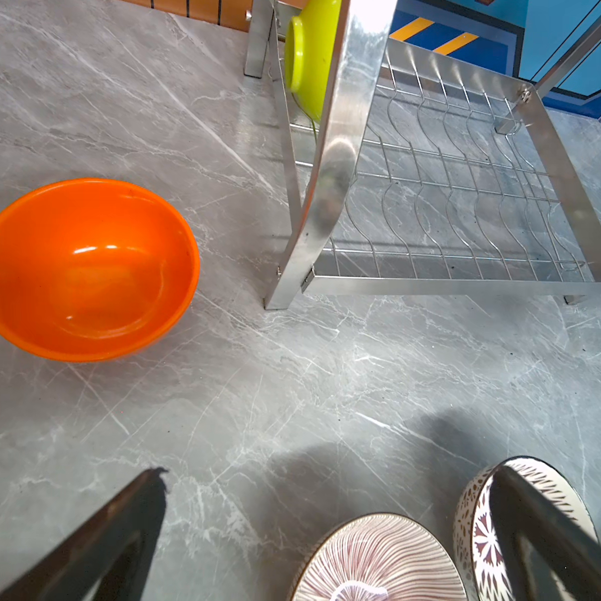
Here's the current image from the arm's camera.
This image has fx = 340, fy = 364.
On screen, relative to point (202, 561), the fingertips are higher.
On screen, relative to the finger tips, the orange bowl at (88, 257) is higher.
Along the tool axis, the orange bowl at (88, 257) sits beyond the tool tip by 148 millimetres.
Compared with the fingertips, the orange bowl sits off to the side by 161 millimetres to the left.
